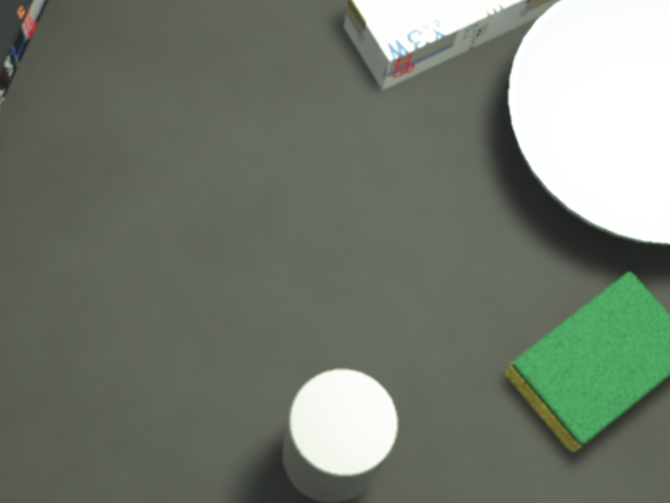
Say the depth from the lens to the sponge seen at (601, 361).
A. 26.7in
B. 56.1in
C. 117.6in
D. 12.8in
A
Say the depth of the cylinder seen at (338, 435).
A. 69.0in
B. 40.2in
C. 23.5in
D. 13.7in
C
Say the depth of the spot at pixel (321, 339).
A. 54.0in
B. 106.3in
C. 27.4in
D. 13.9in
C
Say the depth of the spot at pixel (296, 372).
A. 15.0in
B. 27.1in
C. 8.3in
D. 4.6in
B
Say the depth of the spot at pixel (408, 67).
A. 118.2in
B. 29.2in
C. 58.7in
B
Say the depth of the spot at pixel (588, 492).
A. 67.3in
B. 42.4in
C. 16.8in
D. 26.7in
D
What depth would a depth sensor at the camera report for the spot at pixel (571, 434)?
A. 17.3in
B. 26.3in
B
